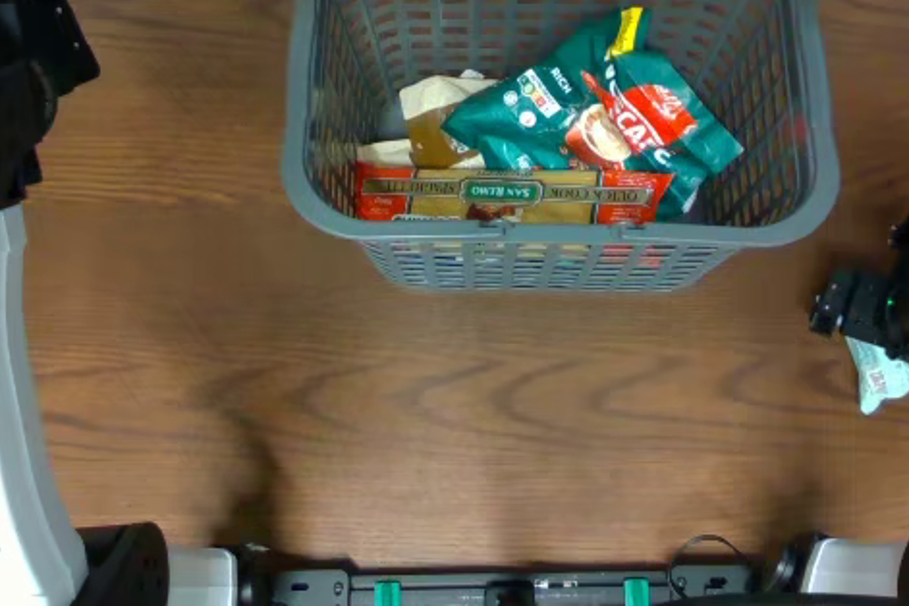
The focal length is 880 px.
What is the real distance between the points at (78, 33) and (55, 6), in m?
0.019
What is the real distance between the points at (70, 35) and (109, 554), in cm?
29.7
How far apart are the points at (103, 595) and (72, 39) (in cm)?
31.5
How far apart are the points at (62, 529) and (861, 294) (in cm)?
67.8
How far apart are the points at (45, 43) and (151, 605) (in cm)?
31.3
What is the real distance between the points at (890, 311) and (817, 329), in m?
0.084
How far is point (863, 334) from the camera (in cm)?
79.8
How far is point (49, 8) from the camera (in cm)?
51.1
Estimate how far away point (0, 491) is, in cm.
35.9
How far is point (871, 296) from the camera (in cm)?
80.4
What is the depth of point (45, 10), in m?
0.509
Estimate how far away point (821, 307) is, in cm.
82.7
